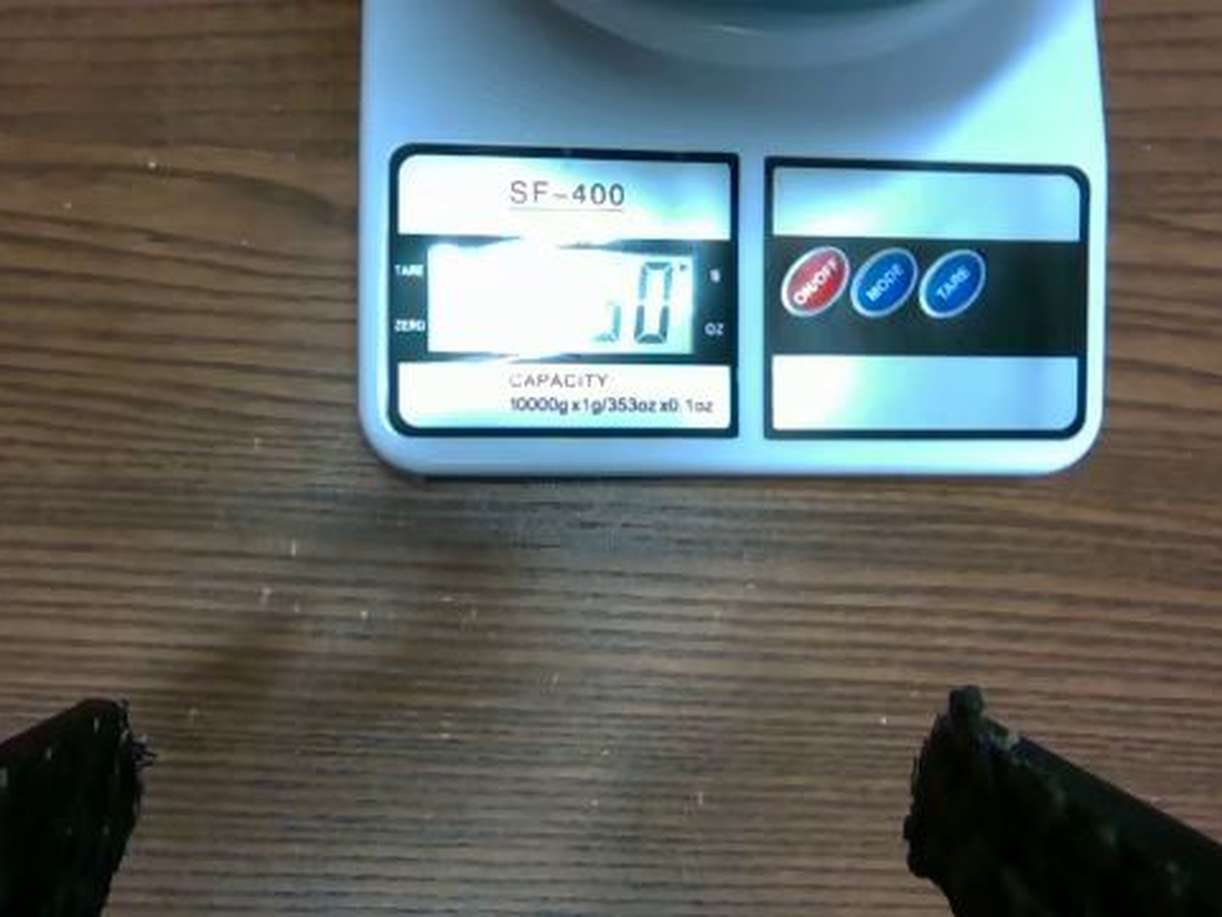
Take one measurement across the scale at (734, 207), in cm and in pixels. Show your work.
True span: about 15.0 cm
Opposite edges: (362, 238), (1103, 238)
Span in the image = 1103 - 362 = 741 px
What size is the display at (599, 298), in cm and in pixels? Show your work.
True span: about 5.2 cm
Opposite edges: (428, 298), (693, 298)
Span in the image = 693 - 428 = 265 px
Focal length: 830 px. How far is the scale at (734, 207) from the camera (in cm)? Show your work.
Depth = focal length * true span / span in the image = 830 * 15.0 / 741 = 16.8 cm
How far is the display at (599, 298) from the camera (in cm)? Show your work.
Depth = focal length * true span / span in the image = 830 * 5.2 / 265 = 16.3 cm
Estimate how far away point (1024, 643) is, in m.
0.18
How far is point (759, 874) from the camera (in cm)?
16.9
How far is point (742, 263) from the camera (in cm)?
16.3
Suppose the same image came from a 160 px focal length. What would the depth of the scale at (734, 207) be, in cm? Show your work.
Depth = focal length * true span / span in the image = 160 * 15.0 / 741 = 3.2 cm
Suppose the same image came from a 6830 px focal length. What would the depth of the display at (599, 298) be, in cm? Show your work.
Depth = focal length * true span / span in the image = 6830 * 5.2 / 265 = 134.0 cm
